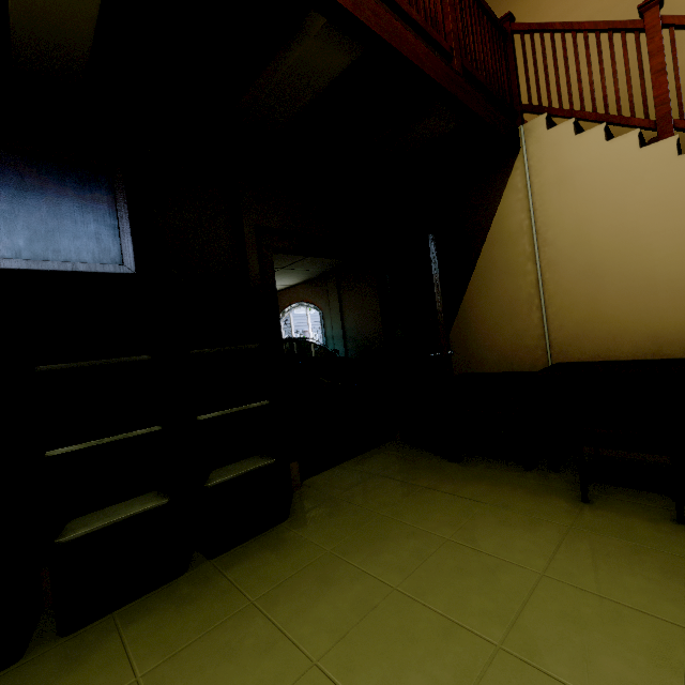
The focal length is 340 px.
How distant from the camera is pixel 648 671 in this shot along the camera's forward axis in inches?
45.3

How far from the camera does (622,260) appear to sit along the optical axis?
2.72 meters

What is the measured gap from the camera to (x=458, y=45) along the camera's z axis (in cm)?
245

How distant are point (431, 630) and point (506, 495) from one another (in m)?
1.31

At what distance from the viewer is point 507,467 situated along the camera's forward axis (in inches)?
114

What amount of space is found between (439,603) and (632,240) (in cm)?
291

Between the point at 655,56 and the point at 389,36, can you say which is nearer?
the point at 389,36

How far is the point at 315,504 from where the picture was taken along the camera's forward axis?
2.65 meters

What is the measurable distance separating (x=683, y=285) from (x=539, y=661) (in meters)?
2.67

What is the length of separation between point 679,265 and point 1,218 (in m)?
4.30

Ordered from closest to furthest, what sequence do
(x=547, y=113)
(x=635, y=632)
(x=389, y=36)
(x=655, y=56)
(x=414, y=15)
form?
(x=635, y=632)
(x=389, y=36)
(x=414, y=15)
(x=655, y=56)
(x=547, y=113)

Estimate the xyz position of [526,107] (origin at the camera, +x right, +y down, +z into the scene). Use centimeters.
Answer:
(170, -217, 316)

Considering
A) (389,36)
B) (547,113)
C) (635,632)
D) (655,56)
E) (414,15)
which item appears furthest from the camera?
(547,113)

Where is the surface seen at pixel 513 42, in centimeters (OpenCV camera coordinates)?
(160, -282, 322)

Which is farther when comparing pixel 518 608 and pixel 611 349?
pixel 611 349

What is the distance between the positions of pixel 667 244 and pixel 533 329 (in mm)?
1097

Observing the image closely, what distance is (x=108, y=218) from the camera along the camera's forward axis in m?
2.13

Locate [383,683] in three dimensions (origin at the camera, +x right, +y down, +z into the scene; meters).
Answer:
(0.15, 1.21, 1.22)

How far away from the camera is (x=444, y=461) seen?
319 centimetres

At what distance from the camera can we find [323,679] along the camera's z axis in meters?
1.26

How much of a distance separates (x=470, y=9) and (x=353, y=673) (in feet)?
14.1

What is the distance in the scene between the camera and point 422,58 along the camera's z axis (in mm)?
2082
